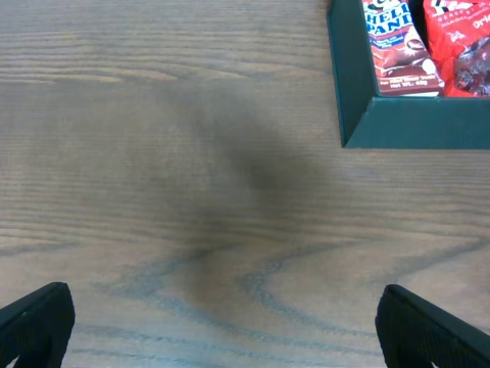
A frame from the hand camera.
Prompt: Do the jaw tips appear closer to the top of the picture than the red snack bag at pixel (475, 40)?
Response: No.

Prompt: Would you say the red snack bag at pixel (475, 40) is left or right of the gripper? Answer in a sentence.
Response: Relative to my fingers, the red snack bag at pixel (475, 40) is on my right.

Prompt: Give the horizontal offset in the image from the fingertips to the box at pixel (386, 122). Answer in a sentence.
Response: The side-to-side move that centers the gripper on the box at pixel (386, 122) is 0.136 meters right.

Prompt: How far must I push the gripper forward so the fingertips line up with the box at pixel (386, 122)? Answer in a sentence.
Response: Along where the gripper points, the separation between its tips and the box at pixel (386, 122) is 0.198 meters.

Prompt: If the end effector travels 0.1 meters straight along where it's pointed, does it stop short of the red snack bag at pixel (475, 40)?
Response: yes

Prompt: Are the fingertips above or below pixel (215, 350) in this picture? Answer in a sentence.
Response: In the picture, the fingertips are above pixel (215, 350).

